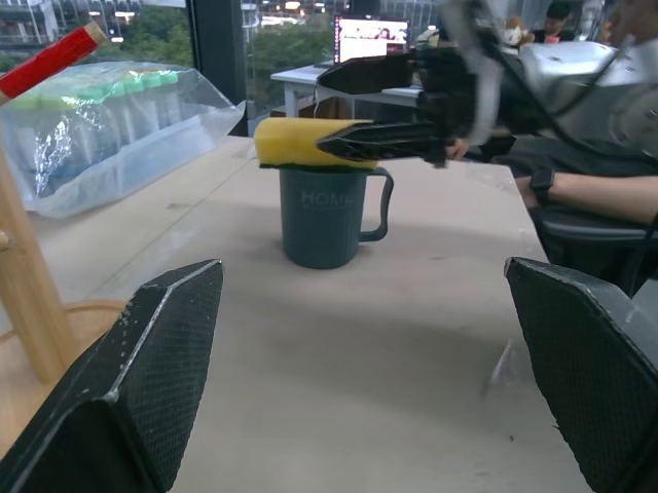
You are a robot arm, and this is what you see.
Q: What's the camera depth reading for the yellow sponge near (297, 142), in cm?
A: 29.9
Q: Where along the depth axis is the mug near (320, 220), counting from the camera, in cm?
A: 33.9
